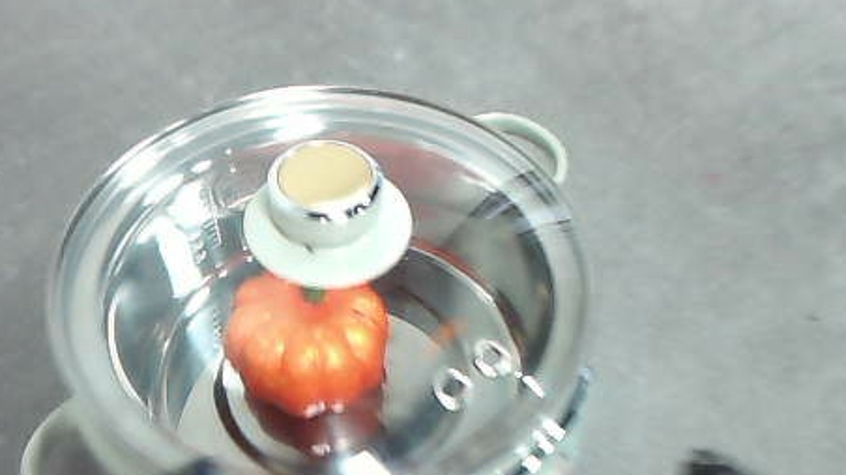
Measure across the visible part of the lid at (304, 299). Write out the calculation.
Real span ≈ 23.7 cm
Opposite edges: (49, 299), (584, 299)
Span in the image = 584 − 49 = 535 px
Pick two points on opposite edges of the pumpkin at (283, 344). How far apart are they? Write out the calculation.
Real span ≈ 7.8 cm
Opposite edges: (224, 338), (384, 356)
Span in the image = √((384 − 224)² + (356 − 338)²) = 161 px
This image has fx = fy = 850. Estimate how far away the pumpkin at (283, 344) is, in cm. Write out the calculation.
Distance = focal length × real span / span in the image = 850 × 7.8 / 161 = 41.2 cm
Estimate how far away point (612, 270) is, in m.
0.58
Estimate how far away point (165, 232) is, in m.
0.42
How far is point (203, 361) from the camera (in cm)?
46.4
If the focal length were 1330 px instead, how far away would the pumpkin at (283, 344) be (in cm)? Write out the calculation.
Distance = focal length × real span / span in the image = 1330 × 7.8 / 161 = 64.4 cm
